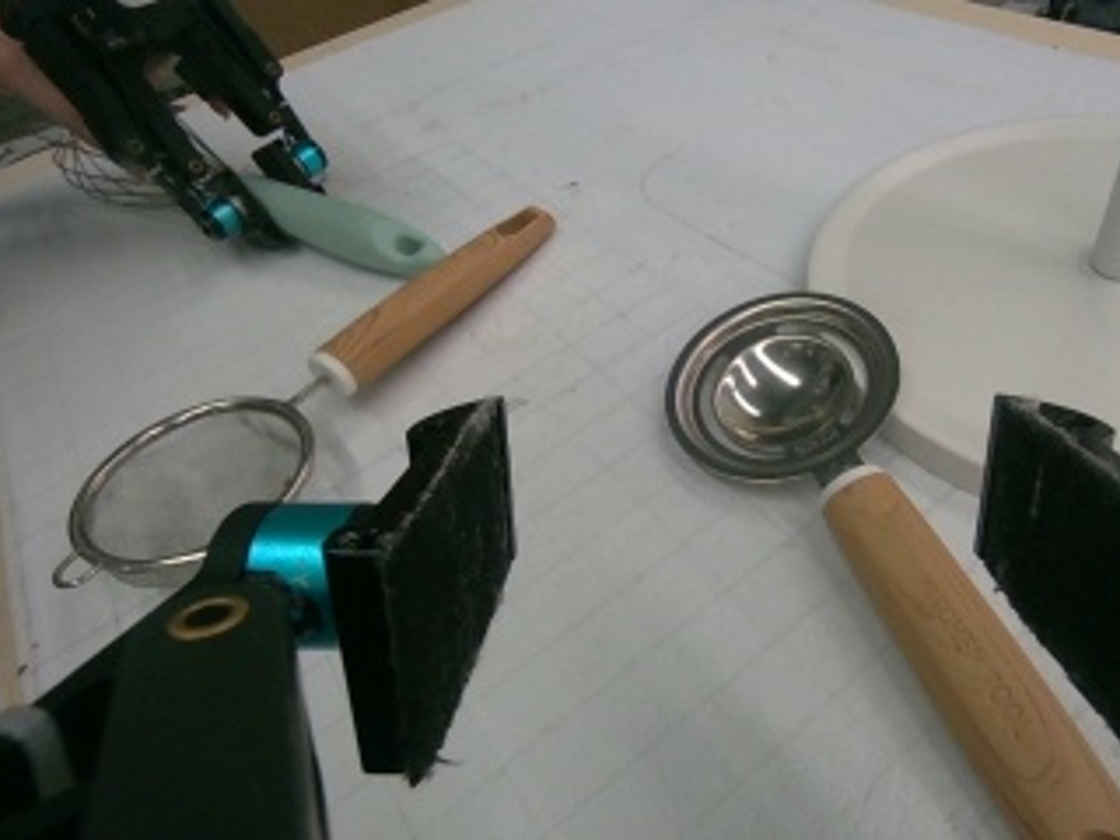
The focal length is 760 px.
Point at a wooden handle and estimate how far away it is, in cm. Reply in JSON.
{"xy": [1051, 785], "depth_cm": 14.8}
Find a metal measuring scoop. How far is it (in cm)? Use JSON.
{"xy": [785, 379], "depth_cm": 24.0}
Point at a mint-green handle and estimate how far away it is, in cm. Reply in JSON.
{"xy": [351, 232], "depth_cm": 32.7}
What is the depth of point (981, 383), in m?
0.228
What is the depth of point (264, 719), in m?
0.053
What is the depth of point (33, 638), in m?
0.228
